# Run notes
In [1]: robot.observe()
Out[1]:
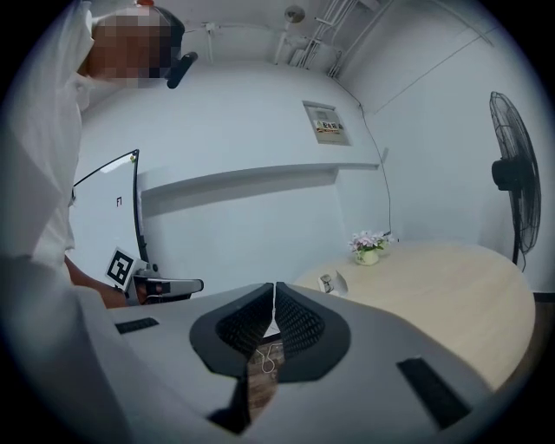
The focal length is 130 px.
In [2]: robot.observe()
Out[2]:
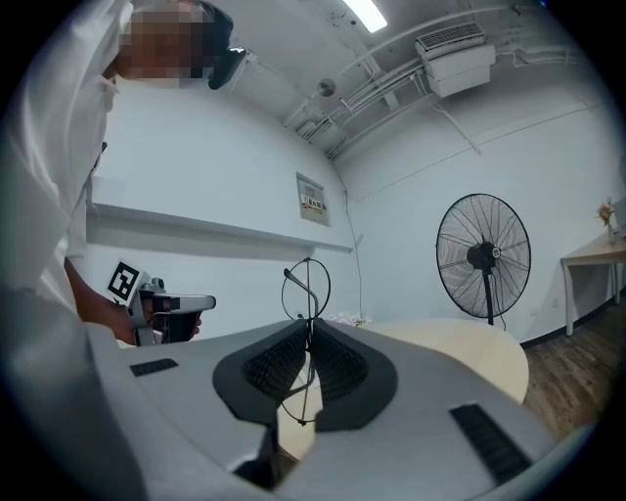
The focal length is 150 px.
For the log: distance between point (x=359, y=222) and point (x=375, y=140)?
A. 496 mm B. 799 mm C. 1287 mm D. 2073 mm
C.
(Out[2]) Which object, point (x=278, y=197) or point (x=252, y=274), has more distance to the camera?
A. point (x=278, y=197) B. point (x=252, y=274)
A.
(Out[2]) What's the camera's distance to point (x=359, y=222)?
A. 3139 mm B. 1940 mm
B.
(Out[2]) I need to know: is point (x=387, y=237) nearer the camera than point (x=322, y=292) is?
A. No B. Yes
A.
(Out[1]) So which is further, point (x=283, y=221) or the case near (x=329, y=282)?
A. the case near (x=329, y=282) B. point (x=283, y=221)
B.
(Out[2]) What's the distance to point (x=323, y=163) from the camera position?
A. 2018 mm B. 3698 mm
A.
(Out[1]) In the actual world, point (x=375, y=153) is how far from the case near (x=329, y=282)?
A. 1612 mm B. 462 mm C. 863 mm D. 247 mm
A.
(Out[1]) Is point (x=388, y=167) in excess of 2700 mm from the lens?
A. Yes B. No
B.
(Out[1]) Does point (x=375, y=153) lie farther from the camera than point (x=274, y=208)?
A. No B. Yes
B.
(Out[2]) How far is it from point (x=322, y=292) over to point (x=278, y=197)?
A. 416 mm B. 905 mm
B.
